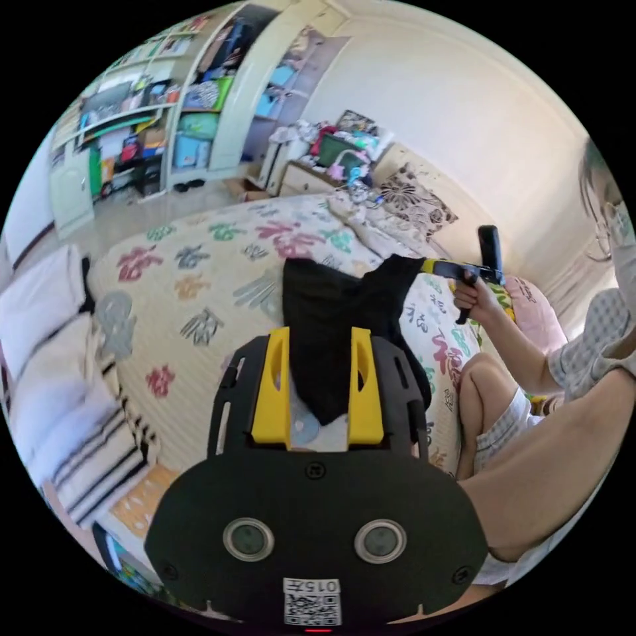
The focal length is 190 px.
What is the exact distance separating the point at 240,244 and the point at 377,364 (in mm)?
448

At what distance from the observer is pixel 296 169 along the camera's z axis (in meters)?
1.14

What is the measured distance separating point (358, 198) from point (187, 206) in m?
1.32

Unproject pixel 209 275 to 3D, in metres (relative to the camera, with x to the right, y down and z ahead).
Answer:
(-0.221, -0.095, 0.322)

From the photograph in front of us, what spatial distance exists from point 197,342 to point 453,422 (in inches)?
24.19

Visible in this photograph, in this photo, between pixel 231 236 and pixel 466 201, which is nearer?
pixel 231 236

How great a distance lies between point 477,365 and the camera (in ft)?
1.31

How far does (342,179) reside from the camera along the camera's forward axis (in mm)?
1172

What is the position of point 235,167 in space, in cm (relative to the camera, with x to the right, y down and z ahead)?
(-90.8, -166.9, 142.8)

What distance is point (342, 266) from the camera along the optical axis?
21.02 inches

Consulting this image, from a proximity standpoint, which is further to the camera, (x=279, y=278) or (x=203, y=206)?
(x=203, y=206)

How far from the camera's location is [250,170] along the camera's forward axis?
5.113 ft

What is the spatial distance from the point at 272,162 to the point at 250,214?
4.134 feet

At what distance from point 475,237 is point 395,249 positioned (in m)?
1.20

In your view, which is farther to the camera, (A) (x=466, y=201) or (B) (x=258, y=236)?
(A) (x=466, y=201)

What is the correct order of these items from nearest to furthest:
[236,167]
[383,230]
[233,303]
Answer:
[233,303] < [383,230] < [236,167]

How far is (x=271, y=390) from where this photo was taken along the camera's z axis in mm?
77

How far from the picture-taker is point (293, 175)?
1.18 m

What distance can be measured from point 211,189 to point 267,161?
60.9cm

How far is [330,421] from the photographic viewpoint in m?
0.27

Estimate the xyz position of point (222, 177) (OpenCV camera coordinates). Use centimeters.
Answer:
(-102.7, -153.4, 142.4)

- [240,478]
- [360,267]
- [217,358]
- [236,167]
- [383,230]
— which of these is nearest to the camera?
[240,478]

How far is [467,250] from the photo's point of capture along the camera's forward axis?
123.8 cm
